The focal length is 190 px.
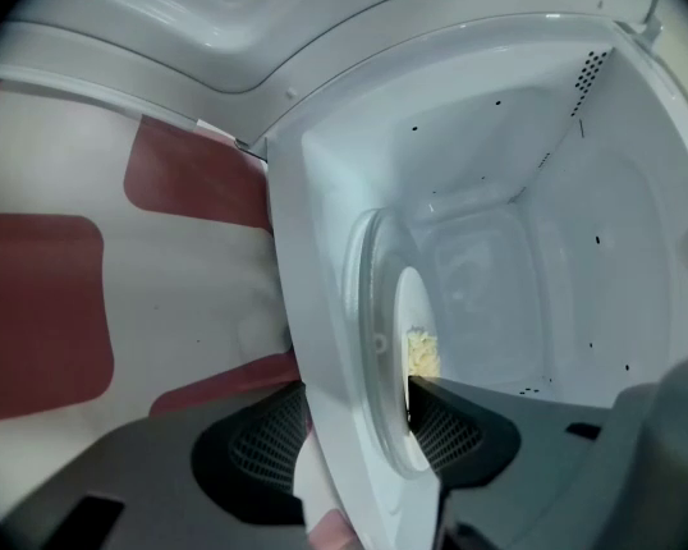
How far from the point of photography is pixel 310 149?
0.091 meters

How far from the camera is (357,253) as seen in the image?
10.6cm

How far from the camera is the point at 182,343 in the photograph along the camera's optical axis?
0.064 m

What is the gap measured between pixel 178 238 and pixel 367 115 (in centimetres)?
10.7

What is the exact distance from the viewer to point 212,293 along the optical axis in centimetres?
8.1

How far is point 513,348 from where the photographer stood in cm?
22.3

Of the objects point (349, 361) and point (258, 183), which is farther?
point (258, 183)

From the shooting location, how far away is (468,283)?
0.267 metres

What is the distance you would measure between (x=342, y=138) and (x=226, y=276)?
95 mm

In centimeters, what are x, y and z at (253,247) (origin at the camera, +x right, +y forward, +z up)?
(-5.2, 10.5, 1.6)

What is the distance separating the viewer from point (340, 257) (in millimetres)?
94

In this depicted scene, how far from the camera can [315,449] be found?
9.4 centimetres

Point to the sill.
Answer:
[353,470]

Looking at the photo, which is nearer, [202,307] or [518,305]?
[202,307]

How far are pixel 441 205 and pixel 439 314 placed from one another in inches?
6.63

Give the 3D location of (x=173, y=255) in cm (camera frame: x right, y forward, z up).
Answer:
(-7.4, 6.9, 0.9)

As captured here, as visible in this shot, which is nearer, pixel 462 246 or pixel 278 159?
pixel 278 159

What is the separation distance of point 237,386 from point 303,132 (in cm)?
13.0
